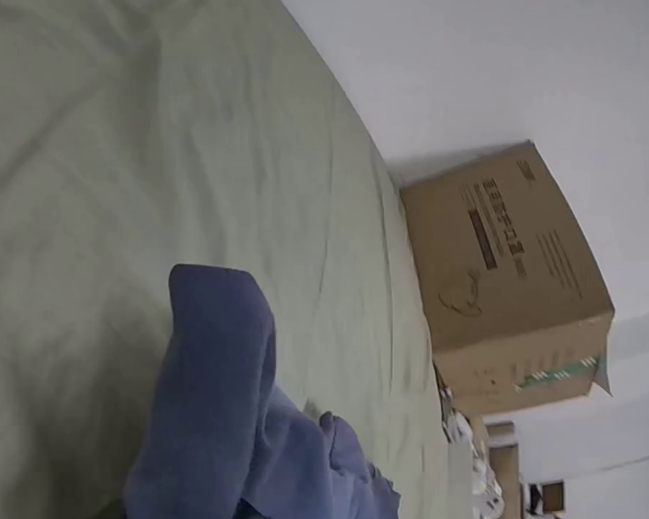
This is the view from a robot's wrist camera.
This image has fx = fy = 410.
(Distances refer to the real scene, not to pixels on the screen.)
The vector from the spot at <538, 267> to the spot at <95, 286> has a length of 110cm.
Seen from the camera, the spot at <242, 196> lies further off than the spot at <67, 80> by about 13cm.
In the depth comparison of the spot at <538, 267> and the spot at <226, 60>, the closer one is the spot at <226, 60>.
A string stretched from the spot at <242, 196> to the spot at <226, 60> would measure 18cm.
The distance between the lens and the spot at <137, 331> is 17cm.
Taking depth into account, the spot at <137, 331> and the spot at <67, 80> are 14cm apart.
The range from the camera to the spot at <402, 30> is 99cm.
From the lens, the spot at <95, 286> is about 15cm away.
